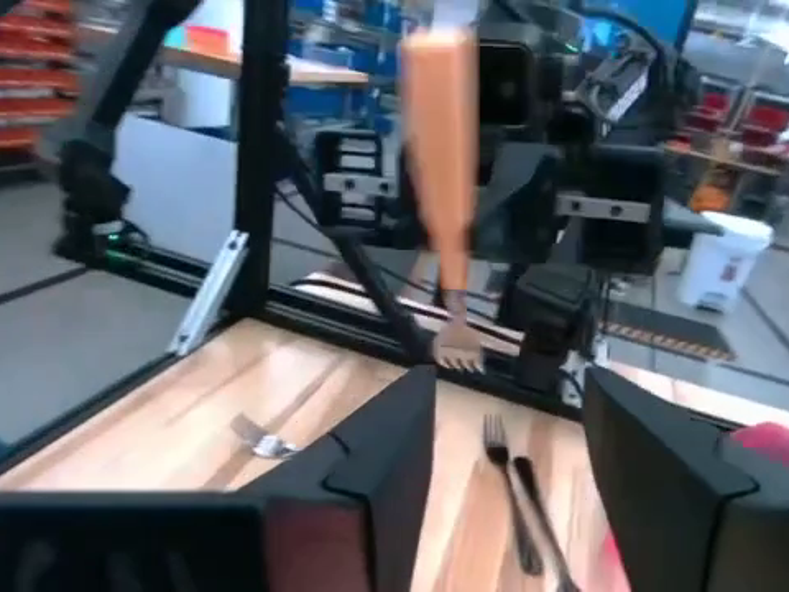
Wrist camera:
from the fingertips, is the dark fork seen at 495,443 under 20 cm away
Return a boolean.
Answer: False
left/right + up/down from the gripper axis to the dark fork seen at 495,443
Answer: 2.3 cm right, 26.4 cm down
